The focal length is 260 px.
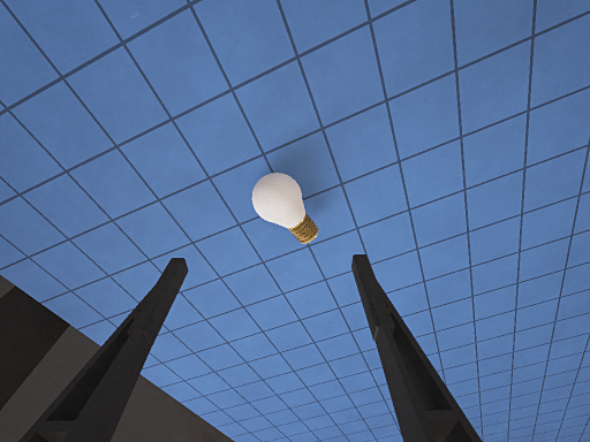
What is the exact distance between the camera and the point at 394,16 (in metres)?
0.132

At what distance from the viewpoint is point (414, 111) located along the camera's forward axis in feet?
0.512

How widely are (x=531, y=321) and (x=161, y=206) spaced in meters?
0.373

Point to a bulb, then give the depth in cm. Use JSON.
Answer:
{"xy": [284, 205], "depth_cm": 15.1}

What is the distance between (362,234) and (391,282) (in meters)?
0.063

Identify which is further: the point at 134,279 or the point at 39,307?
the point at 39,307

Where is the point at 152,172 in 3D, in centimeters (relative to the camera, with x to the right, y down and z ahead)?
(-9.3, -3.2, 16.9)

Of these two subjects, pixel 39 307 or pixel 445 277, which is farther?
pixel 39 307

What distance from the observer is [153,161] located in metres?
0.165

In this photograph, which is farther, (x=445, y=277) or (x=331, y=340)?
(x=331, y=340)

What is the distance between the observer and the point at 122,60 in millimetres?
136

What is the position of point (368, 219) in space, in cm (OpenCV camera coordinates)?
(5.6, -0.1, 19.5)

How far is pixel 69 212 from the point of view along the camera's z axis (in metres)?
0.181

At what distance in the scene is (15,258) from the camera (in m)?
0.199

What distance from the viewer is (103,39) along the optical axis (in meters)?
0.131

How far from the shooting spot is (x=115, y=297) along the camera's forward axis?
22.5cm

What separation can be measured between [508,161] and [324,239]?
13.8 cm

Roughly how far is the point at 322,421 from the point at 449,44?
0.452m
